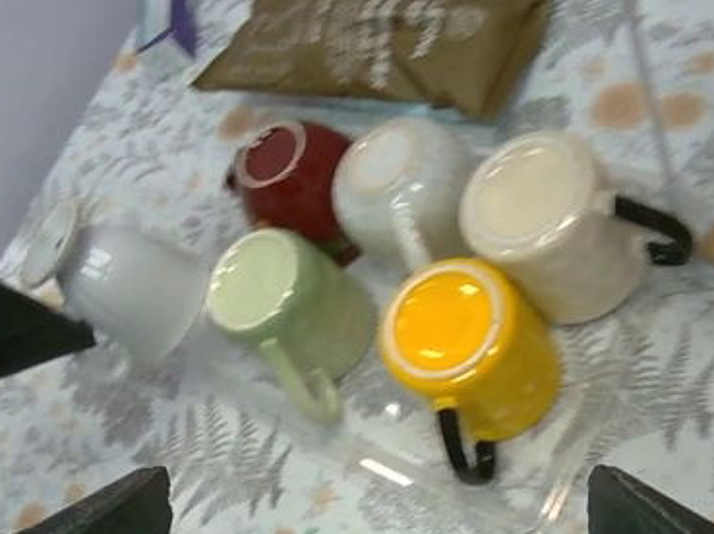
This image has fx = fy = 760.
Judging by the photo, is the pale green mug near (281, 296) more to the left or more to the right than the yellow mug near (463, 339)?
Left
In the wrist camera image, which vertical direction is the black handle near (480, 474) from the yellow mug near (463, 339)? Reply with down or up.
Down
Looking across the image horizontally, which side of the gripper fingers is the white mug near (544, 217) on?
Right
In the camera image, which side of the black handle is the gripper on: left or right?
Left
